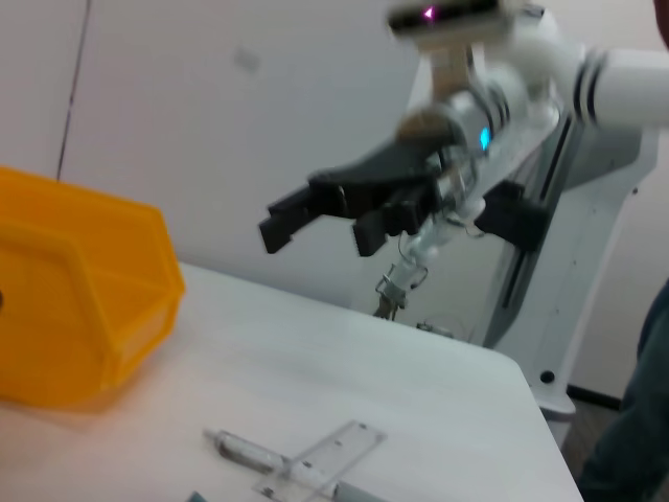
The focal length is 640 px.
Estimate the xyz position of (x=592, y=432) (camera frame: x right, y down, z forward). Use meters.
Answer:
(1.017, 0.688, 2.474)

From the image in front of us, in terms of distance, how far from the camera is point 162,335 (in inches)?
19.20

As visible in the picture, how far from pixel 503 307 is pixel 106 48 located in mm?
1581

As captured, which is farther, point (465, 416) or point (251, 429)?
point (465, 416)

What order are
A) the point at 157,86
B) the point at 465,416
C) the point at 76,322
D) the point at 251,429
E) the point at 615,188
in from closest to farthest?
the point at 76,322 < the point at 251,429 < the point at 465,416 < the point at 157,86 < the point at 615,188

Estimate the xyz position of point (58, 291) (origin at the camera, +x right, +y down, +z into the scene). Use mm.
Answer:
(-159, 22, 379)

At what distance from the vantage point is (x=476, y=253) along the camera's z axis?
2370mm

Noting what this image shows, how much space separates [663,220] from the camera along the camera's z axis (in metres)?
2.55

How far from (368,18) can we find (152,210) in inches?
15.67

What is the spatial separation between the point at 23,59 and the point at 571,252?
1.68 metres

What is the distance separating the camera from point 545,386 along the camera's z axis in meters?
2.04

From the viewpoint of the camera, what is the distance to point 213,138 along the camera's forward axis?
782 millimetres

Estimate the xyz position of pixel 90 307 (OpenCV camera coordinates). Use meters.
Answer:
(-0.140, 0.032, 0.379)

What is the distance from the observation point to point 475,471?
1.549 feet

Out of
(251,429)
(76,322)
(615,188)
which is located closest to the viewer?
(76,322)

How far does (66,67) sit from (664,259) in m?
2.48

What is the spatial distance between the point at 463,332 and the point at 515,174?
0.68 metres

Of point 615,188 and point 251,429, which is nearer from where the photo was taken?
point 251,429

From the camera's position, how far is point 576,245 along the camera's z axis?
194.5cm

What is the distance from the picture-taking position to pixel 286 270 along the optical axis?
2.675ft

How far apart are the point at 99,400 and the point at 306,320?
29.4 centimetres

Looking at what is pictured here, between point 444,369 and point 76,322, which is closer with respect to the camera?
point 76,322

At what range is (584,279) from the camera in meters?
1.96
